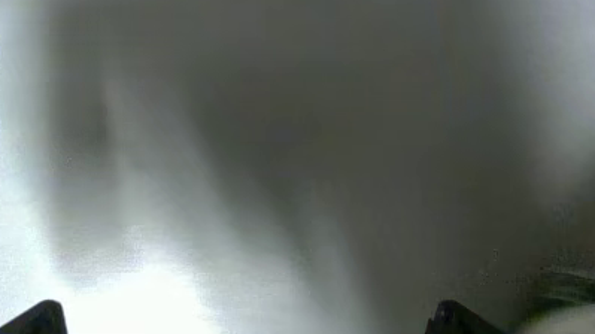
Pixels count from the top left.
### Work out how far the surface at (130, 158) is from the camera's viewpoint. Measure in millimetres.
Its depth is about 128 millimeters.

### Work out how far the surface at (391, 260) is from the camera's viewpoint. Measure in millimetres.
Its depth is about 148 millimeters.

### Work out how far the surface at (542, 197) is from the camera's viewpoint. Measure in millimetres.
Its depth is about 156 millimeters.

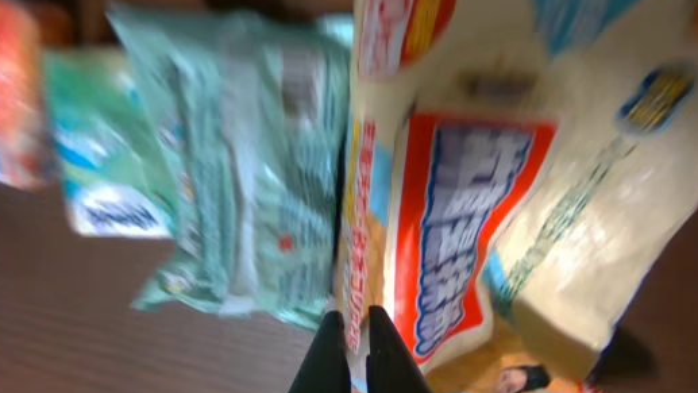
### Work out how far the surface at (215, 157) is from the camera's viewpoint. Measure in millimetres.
Its depth is about 142 millimeters.

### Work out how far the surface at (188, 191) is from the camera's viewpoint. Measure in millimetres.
Its depth is about 144 millimeters.

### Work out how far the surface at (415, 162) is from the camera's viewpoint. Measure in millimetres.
Its depth is about 119 millimeters.

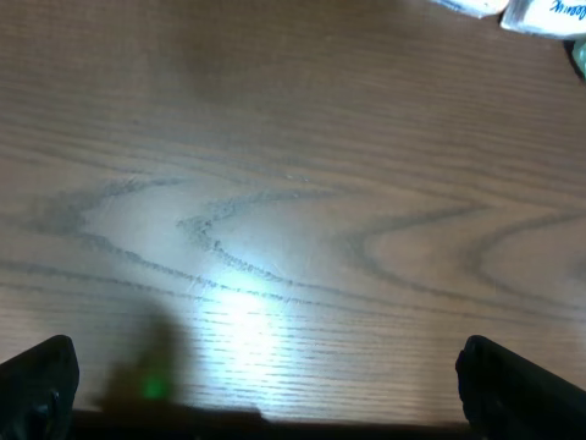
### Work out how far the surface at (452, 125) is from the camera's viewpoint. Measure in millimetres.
Its depth is about 282 millimeters.

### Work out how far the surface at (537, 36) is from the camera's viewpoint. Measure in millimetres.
Its depth is about 274 millimeters.

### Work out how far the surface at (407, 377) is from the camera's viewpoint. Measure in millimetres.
Its depth is about 339 millimeters.

